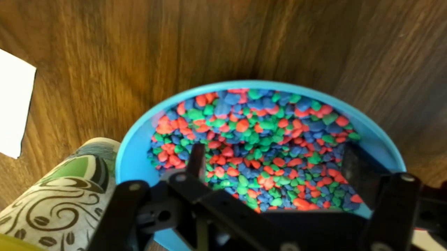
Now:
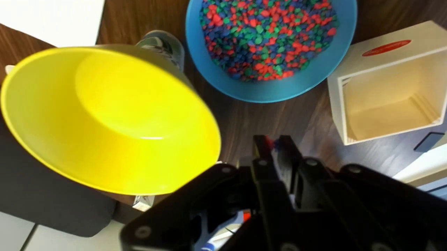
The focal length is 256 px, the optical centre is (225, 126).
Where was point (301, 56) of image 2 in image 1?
hidden
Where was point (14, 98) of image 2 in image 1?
out of view
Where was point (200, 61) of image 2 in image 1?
hidden
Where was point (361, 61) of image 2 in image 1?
hidden
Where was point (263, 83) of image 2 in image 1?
hidden
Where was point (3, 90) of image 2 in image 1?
out of view
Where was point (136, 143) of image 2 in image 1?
out of view
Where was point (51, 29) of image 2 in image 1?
out of view
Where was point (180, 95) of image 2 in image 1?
out of view
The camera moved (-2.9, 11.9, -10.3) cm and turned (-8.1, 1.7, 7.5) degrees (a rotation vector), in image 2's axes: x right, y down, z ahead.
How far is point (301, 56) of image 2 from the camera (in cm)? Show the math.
Match in image 1: hidden, so can't triangulate
Depth ≈ 31.6 cm
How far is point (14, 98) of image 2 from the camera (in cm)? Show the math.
Match in image 1: out of view, so can't triangulate
Depth ≈ 20.1 cm
